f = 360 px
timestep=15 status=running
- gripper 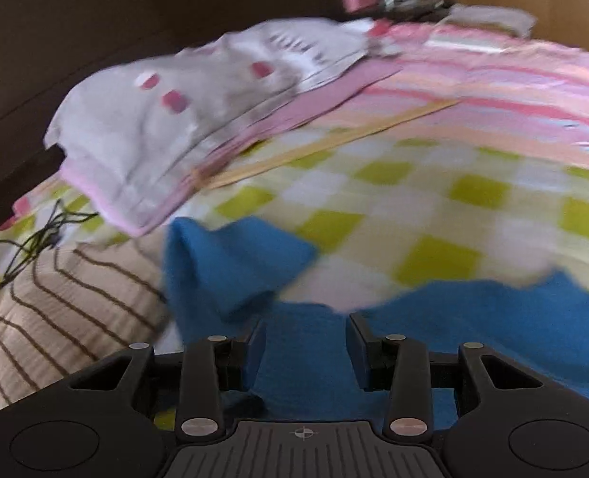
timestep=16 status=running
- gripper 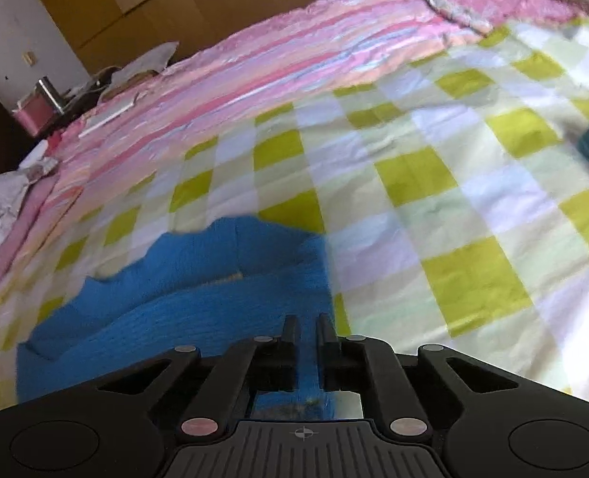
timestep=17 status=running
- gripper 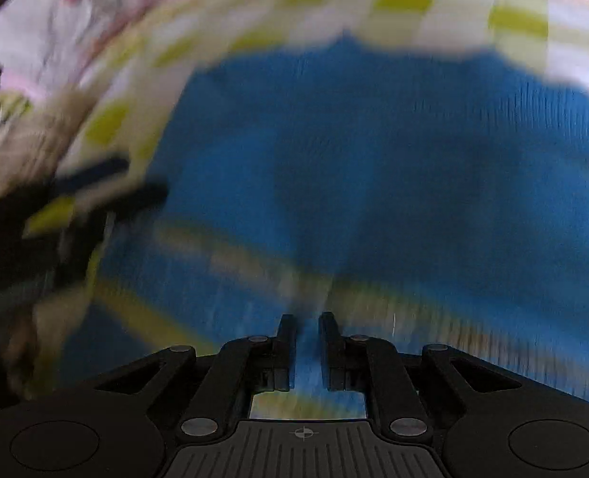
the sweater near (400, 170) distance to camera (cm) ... 19.5
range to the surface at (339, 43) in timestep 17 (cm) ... 25.1
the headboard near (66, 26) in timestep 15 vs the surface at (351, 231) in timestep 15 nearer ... surface at (351, 231) in timestep 15
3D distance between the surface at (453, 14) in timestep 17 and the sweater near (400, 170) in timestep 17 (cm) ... 19.5
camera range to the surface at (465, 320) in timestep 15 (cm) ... 20.2
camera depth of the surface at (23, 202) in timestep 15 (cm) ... 57.4
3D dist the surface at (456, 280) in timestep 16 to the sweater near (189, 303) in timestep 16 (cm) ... 18.8
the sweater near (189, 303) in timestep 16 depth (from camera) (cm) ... 25.7
